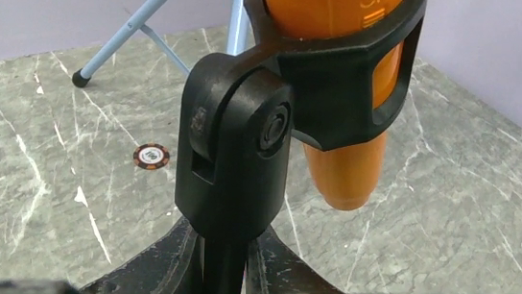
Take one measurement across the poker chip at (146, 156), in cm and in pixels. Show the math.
Actual size ≈ 3.9 cm
Endpoints: (133, 156), (169, 156)
Apparent size = 169 - 133 = 36 px
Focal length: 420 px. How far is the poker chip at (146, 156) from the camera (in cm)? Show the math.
Distance from the camera = focal length * actual size / apparent size = 420 * 3.9 / 36 = 45.5 cm
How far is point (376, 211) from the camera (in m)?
0.452
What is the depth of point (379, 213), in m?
0.451
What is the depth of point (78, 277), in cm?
35.4
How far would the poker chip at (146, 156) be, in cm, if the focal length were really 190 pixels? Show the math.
Distance from the camera = focal length * actual size / apparent size = 190 * 3.9 / 36 = 20.6 cm
